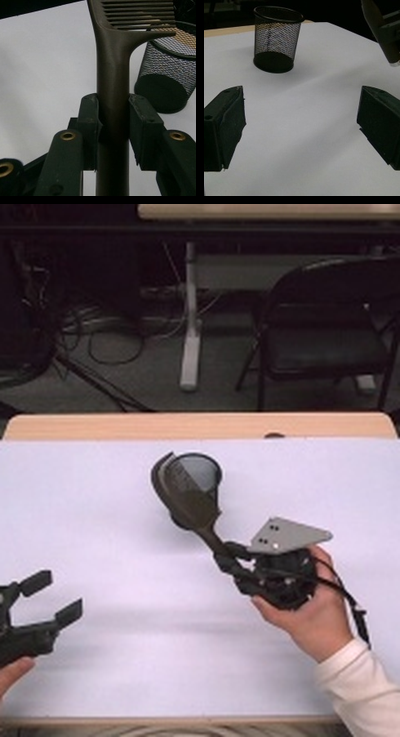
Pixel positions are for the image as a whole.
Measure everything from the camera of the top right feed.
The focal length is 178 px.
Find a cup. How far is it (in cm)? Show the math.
Position in the image: (277, 39)
Endpoints: (255, 39), (297, 40)
Size in pixels = √((297 − 255)² + (40 − 39)²) = 42 px
Actual size ≈ 7.6 cm
Depth = focal length × actual size ÷ size in pixels = 178 × 7.6 ÷ 42 = 32.2 cm
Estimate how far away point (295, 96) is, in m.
0.295
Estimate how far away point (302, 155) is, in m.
0.209
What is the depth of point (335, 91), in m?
0.328
